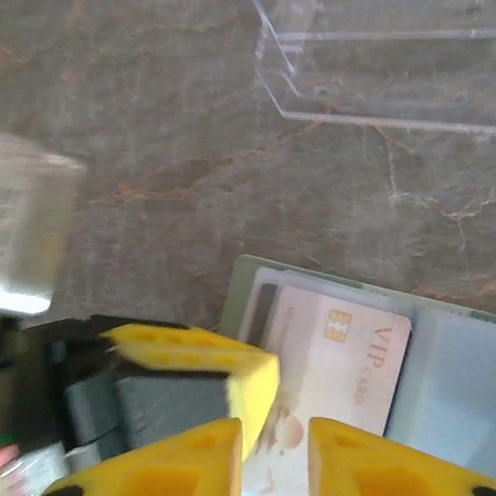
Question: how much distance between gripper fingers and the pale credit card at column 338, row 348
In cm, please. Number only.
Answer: 8.7

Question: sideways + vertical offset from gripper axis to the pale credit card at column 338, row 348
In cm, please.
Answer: right by 2.4, then down by 3.2

